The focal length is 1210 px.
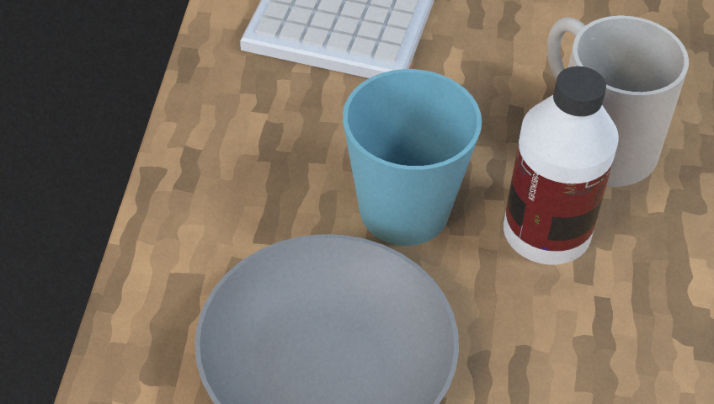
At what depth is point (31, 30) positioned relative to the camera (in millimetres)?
2014

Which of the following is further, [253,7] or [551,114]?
[253,7]

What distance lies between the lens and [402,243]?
0.820m

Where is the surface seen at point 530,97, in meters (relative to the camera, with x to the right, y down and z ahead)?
(0.132, -0.079, 0.916)

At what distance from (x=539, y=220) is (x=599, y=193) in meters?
0.043

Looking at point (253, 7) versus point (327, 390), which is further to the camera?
point (253, 7)

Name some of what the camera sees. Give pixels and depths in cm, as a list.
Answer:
- cup [409, 135]: 83.2 cm
- bowl [327, 327]: 77.3 cm

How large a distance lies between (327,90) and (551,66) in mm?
168

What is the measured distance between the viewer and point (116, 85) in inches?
76.24

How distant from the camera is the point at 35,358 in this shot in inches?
63.27

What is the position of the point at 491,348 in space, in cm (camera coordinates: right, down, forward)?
(8.6, 9.4, 77.1)

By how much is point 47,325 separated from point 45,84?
1.533 feet

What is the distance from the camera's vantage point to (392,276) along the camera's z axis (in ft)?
2.564

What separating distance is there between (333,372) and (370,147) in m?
0.162

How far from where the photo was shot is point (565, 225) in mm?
782

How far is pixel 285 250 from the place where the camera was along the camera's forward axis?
78.4cm

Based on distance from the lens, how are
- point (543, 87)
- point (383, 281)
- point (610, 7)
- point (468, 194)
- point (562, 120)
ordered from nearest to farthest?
point (562, 120) → point (383, 281) → point (468, 194) → point (543, 87) → point (610, 7)

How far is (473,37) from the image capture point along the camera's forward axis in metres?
0.957
